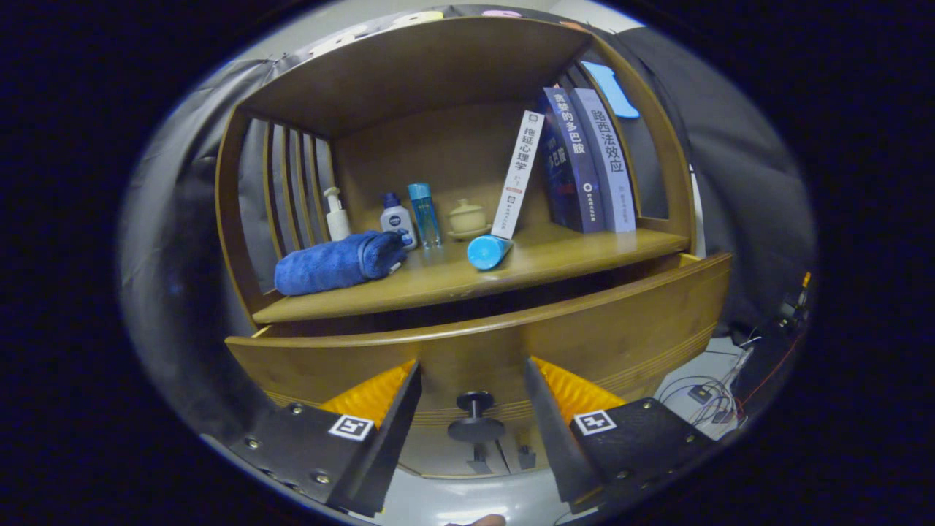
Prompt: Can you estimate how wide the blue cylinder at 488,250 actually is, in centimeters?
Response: approximately 3.4 centimeters

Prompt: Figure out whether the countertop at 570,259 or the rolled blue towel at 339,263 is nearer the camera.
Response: the countertop

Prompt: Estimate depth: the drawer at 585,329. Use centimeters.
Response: approximately 13.9 centimeters

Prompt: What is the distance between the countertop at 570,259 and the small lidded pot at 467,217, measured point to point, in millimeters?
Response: approximately 247 millimeters

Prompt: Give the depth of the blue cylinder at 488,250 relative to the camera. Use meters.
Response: approximately 0.209 meters

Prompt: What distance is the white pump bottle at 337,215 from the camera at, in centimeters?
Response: approximately 40.8 centimeters

